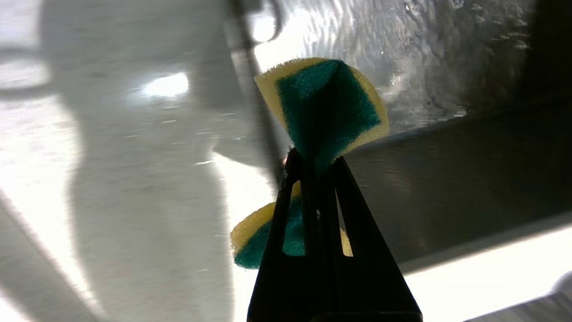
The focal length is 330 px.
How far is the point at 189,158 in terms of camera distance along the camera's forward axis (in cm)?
42.5

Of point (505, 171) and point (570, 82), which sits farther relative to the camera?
point (570, 82)

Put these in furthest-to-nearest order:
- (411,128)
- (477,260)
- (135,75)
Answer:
1. (411,128)
2. (135,75)
3. (477,260)

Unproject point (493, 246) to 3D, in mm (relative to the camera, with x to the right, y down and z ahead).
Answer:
(198, 81, 308)

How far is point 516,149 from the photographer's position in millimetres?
408

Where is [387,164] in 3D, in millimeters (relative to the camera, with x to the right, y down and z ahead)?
(134, 4, 430)

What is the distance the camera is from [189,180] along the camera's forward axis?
433 millimetres

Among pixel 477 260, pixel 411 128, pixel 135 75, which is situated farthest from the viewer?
pixel 411 128

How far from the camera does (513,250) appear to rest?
12.31 inches

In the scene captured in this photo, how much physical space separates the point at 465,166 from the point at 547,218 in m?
0.10

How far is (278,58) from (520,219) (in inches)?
12.39

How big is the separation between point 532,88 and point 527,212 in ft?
0.78

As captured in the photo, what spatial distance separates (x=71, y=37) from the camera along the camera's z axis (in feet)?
1.16

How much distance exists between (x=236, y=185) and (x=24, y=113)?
0.25 meters

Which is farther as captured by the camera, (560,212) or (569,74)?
(569,74)

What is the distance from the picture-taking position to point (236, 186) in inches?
17.71

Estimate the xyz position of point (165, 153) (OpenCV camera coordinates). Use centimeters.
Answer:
(-15.3, -0.9, 41.6)

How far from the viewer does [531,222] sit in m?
0.32

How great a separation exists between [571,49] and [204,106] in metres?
0.51

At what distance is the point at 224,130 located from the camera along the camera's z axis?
0.42 meters

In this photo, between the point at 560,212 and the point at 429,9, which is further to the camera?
the point at 429,9

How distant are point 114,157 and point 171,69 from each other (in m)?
0.13

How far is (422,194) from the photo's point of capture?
14.86 inches
